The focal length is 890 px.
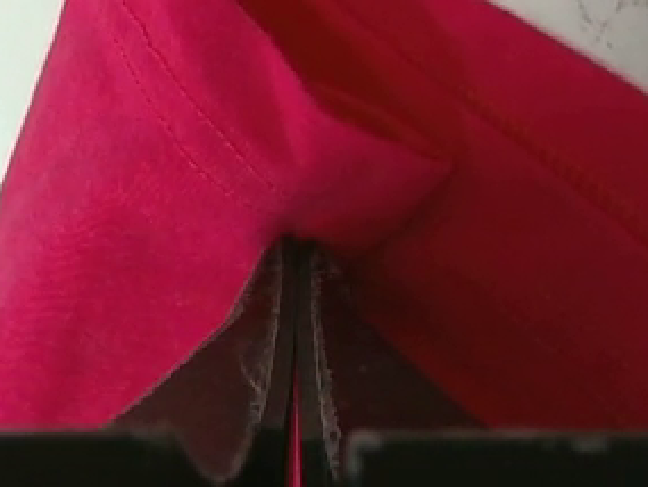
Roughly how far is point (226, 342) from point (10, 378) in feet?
0.296

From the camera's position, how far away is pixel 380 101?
0.135 m

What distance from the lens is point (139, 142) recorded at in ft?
0.481

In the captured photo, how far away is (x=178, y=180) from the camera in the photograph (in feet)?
0.469

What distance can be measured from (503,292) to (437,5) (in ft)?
0.148

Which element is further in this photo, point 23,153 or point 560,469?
point 23,153

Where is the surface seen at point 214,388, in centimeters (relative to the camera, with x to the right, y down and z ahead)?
(-1.1, 1.4, 9.0)

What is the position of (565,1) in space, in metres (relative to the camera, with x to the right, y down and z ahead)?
(0.035, -0.035, 0.126)

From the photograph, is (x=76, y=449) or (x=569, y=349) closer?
(x=76, y=449)

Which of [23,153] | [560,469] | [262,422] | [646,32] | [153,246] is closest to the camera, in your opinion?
[560,469]

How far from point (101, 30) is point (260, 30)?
1.40 inches

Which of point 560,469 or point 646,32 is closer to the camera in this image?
point 560,469

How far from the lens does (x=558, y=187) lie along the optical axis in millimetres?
122

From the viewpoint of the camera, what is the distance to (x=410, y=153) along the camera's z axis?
0.418 feet

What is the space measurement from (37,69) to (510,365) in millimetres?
151

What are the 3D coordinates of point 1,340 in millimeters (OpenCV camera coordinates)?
(-64, 19, 177)

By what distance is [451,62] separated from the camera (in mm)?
133

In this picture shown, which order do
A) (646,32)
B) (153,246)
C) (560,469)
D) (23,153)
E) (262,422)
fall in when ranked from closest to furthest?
(560,469)
(262,422)
(646,32)
(153,246)
(23,153)

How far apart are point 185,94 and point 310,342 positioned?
54 mm

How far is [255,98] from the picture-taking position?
0.133 metres

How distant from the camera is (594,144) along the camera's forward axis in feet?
0.391

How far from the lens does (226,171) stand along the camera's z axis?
0.136 metres

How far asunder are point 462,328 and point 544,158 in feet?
0.090
